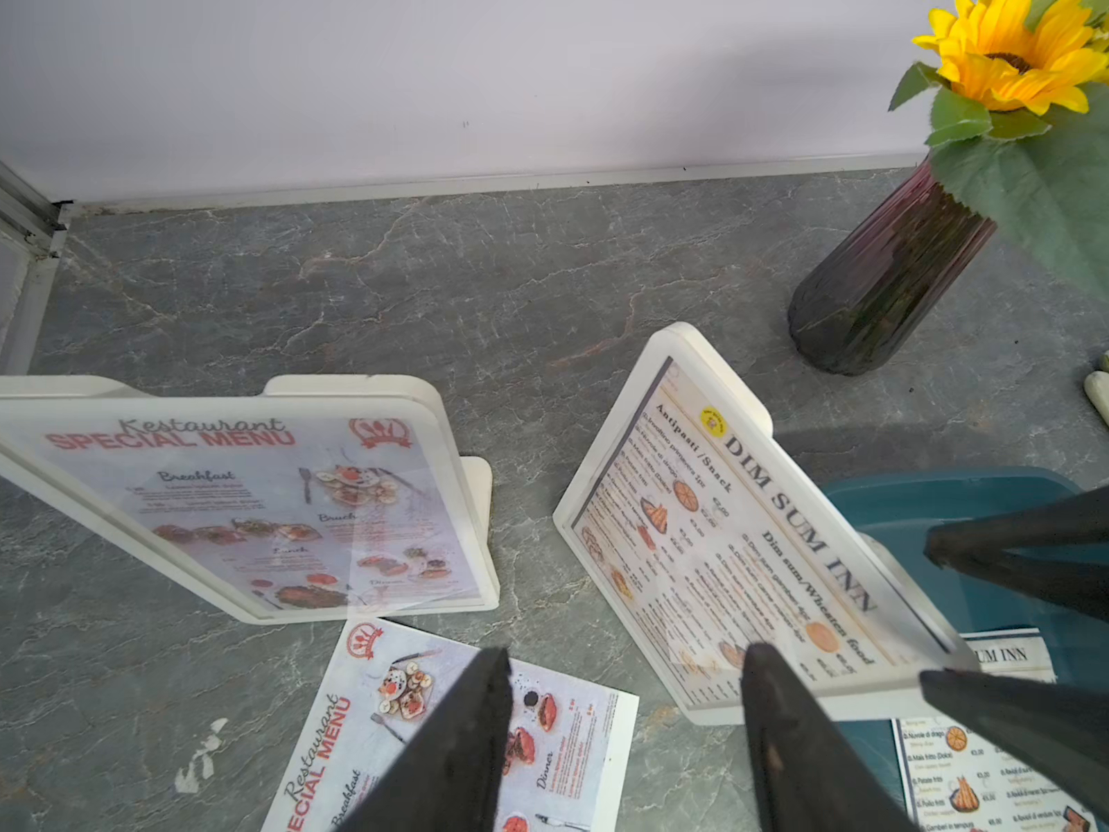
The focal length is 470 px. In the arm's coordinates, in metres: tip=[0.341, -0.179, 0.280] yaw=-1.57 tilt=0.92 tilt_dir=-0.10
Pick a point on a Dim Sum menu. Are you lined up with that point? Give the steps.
Dim Sum menu: at (732, 547)
Where the gripper would land if lowered straight down: (571, 654)
Offset right in the image: about 0.063 m
Offset up in the image: about 0.042 m
Image right, in the arm's axes = (cos(yaw), sin(yaw)) = (cos(-1.57), sin(-1.57)) = (0.001, -1.000)
Image up, in the arm's axes = (-sin(yaw), cos(yaw)) = (1.000, 0.001)
Move = offset right * image right + offset up * image up = 0.063 * (0.001, -1.000) + 0.042 * (1.000, 0.001) = (0.042, -0.063) m
Goal = tip + move = (0.341, -0.179) + (0.042, -0.063) = (0.383, -0.242) m
Distance to move = sqrt(0.042^2 + (-0.063)^2) = 0.076 m
Lined up (within 0.02 m)? 0.076 >= 0.02, so no
